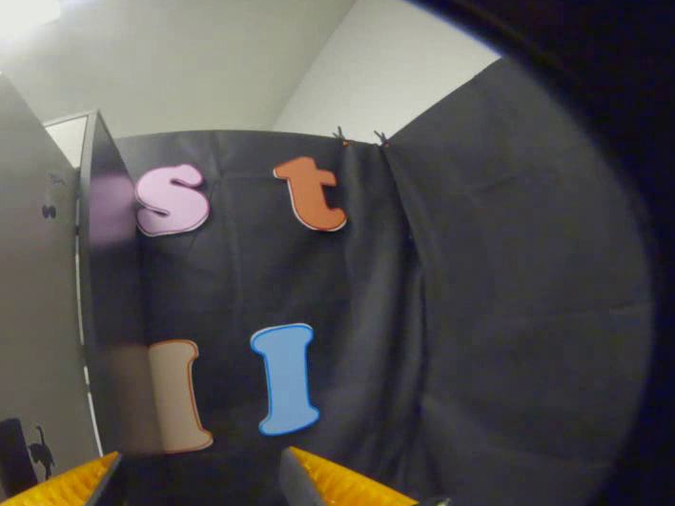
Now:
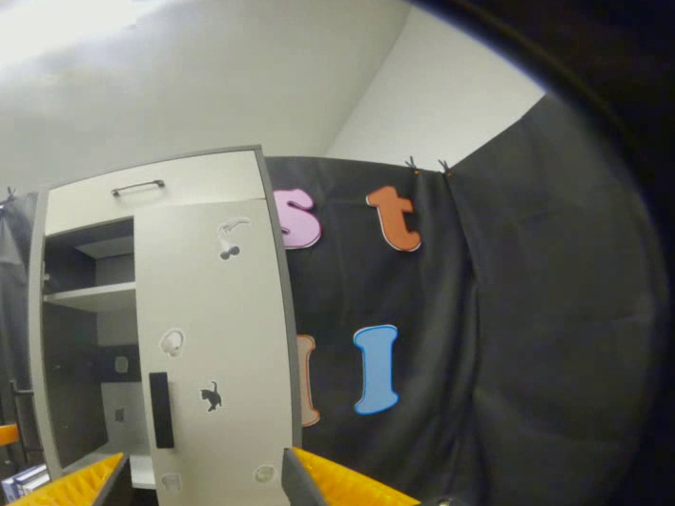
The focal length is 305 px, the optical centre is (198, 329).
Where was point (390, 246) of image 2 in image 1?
[303, 225]
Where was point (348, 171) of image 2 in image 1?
[254, 142]
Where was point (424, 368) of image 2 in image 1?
[354, 375]
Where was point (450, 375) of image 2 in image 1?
[389, 383]
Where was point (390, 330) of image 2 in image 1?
[302, 329]
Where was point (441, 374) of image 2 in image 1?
[377, 381]
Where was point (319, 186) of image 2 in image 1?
[213, 160]
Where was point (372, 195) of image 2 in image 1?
[281, 167]
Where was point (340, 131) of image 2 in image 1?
[281, 113]
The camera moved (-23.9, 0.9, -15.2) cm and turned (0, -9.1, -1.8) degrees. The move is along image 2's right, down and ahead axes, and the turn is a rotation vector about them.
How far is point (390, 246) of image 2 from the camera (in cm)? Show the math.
Match in image 1: (303, 225)
Lens distortion: too large to triangulate
Depth: about 86.1 cm
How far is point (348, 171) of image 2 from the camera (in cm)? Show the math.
Match in image 1: (254, 142)
Lens distortion: too large to triangulate
Depth: about 89.6 cm
